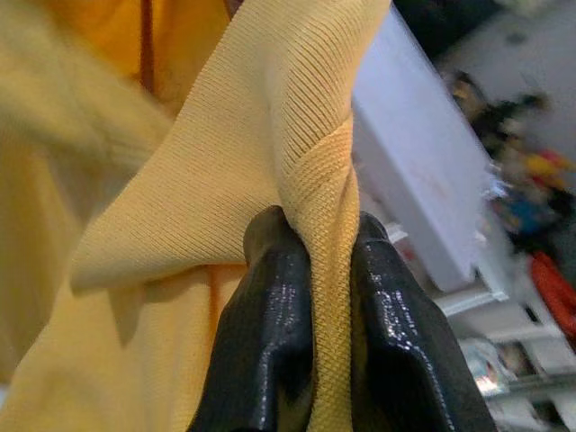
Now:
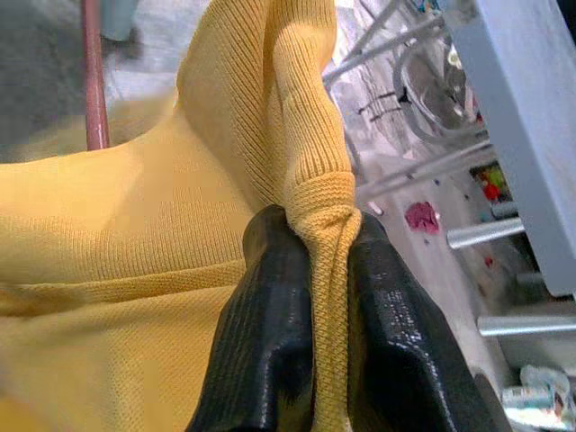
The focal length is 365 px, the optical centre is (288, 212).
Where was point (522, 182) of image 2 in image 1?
[396, 196]
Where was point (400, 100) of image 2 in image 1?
hidden
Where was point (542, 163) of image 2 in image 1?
[408, 177]
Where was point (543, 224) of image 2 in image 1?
[421, 230]
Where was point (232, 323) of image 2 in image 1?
on the gripper
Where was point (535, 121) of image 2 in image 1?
[397, 141]
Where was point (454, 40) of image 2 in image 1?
hidden
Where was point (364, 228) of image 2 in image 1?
on the gripper
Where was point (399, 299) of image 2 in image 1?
on the gripper
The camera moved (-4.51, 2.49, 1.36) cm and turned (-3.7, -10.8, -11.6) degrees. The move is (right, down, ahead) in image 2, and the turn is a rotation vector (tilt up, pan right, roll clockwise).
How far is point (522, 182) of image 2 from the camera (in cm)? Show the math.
Same point in image 1: (396, 196)
Lens distortion: small
Corrected for the turn = (396, 196) rotated by (3.7, 10.8, 11.6) degrees = (480, 201)
Parallax in x = 480 − 522 = -42 px
Pixels from centre = 480 − 288 = 192 px
Depth = (focal length × move right − pixels from centre × move ahead) / parallax = (365 × (-4.51) − 192 × 1.36) / (-42) = (-1646.15 − 261.12) / (-42) = -1907.27 / (-42) = 45.4 cm
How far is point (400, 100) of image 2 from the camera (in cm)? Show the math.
Same point in image 1: hidden, so can't triangulate
Estimated depth ≈ 91.0 cm
